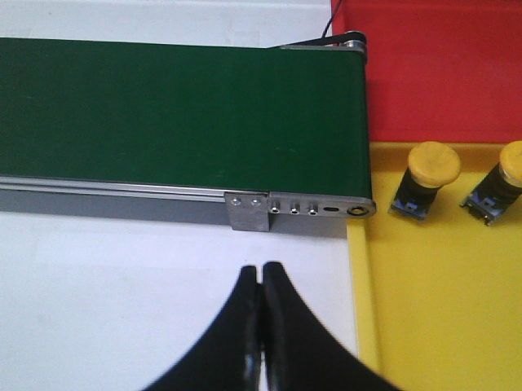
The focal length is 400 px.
Question: Edge to edge, how wide is the yellow button at column 434, row 163? Round it.
Answer: Approx. 0.04 metres.

Question: What depth would a depth sensor at the camera report for the yellow button at column 434, row 163? Round it.
Answer: Approx. 0.30 metres.

